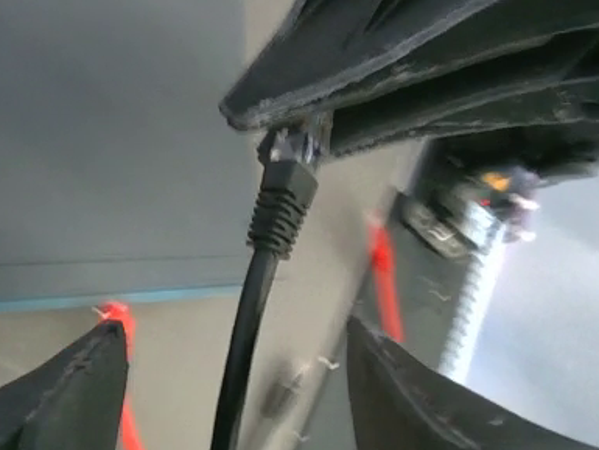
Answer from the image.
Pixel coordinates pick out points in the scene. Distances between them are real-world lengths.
> how far away is the spot at pixel (500, 61) from the spot at pixel (10, 101)
Between the spot at pixel (10, 101) and the spot at pixel (500, 61), the distance is 21 centimeters.
> From the camera's point of view, is the spot at pixel (591, 318) or the spot at pixel (456, 288) farther away?
Of the spot at pixel (456, 288) and the spot at pixel (591, 318), the one farther from the camera is the spot at pixel (591, 318).
> Find the difference in distance from the camera, the spot at pixel (109, 217) versus the spot at pixel (500, 61).
The depth gap between the spot at pixel (500, 61) and the farther spot at pixel (109, 217) is 14 centimeters.
> Compute the norm of the vector from the spot at pixel (456, 288) to the spot at pixel (591, 318).
The distance from the spot at pixel (456, 288) to the spot at pixel (591, 318) is 23 centimeters.
> depth of the spot at pixel (61, 108)
The distance from the camera to the spot at pixel (61, 108) is 27 centimeters.
> Is the spot at pixel (10, 101) more remote from the camera than the spot at pixel (433, 45)?
yep
